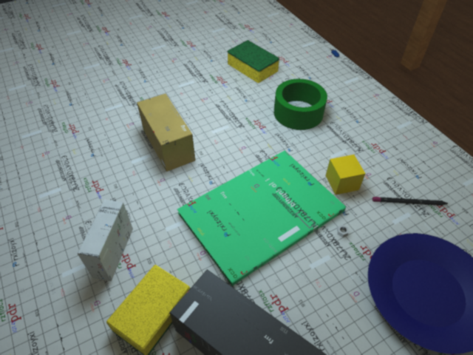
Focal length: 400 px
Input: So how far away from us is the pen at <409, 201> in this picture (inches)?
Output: About 26.0 inches
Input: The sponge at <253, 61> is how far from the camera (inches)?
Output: About 34.1 inches
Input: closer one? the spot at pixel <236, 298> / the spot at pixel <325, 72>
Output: The spot at pixel <236, 298>
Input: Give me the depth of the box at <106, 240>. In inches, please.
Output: About 21.2 inches
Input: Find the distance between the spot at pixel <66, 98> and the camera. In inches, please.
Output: About 33.1 inches
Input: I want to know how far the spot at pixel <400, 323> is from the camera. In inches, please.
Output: About 20.7 inches
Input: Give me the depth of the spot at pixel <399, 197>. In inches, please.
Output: About 26.6 inches
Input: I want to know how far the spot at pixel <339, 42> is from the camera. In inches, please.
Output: About 83.7 inches
